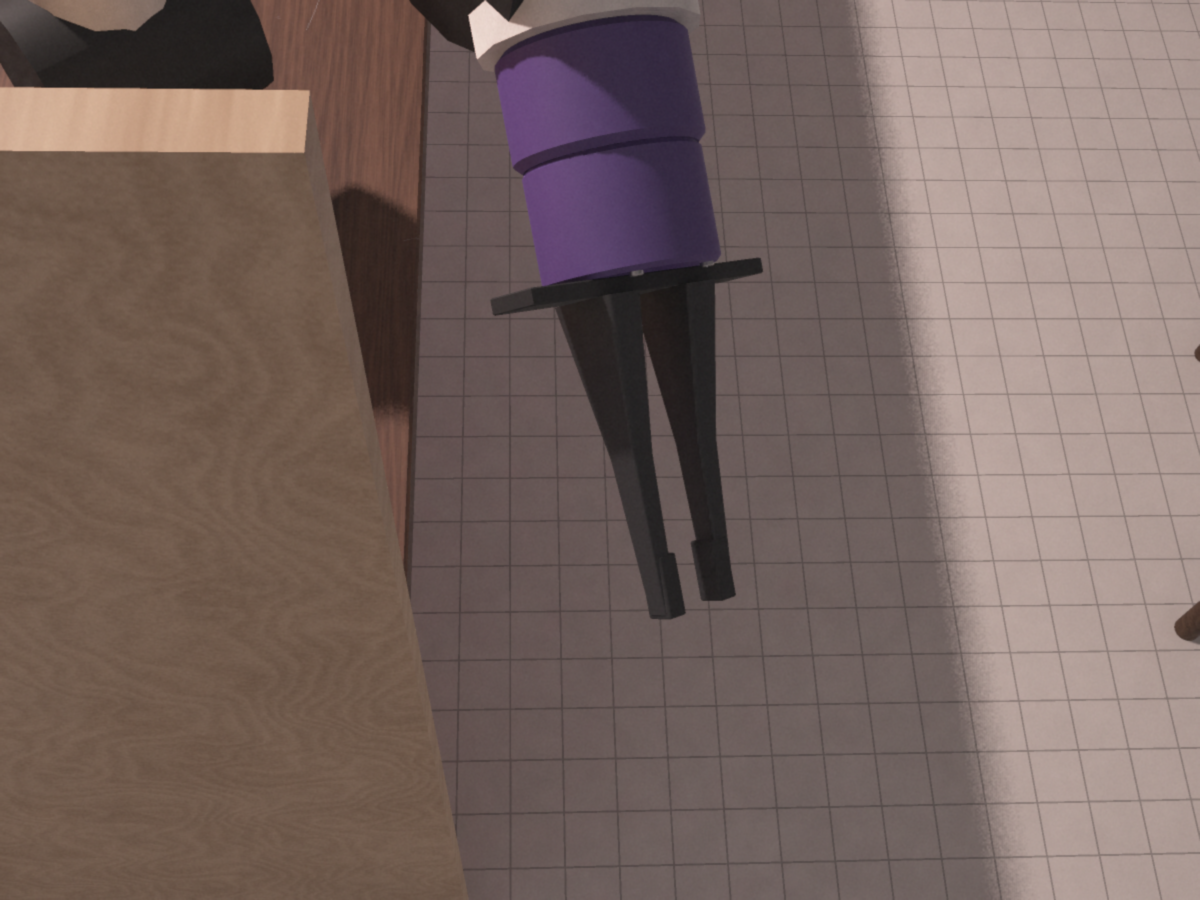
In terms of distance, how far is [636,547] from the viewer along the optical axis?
483 millimetres

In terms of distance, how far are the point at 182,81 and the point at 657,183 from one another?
35.6 centimetres

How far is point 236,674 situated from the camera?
665mm

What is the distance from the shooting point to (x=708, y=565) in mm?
498

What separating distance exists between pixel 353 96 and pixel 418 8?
413 millimetres

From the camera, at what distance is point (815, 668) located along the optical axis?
1507 millimetres

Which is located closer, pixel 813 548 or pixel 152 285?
pixel 152 285

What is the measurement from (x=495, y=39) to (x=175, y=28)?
0.999 ft

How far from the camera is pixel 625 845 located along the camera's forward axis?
140.7cm

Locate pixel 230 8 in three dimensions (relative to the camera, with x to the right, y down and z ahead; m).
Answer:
(-0.189, -0.226, 0.704)

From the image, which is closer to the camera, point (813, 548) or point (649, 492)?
point (649, 492)

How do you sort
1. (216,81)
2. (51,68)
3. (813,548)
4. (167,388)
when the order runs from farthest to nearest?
(813,548) > (216,81) > (51,68) > (167,388)

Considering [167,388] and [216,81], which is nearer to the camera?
[167,388]

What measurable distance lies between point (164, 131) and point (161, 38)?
0.395 meters

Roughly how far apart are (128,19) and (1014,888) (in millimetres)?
1182

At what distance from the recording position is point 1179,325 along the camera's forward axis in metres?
1.747

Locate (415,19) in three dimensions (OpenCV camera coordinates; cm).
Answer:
(-12.6, -29.3, 93.7)

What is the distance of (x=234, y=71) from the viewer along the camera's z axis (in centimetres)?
72.2

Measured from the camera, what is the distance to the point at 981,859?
141.7 cm

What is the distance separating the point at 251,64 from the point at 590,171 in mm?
344

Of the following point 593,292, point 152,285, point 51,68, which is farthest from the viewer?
point 51,68

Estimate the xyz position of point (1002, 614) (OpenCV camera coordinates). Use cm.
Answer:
(45.3, 18.5, 154.8)

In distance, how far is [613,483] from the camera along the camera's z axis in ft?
5.256
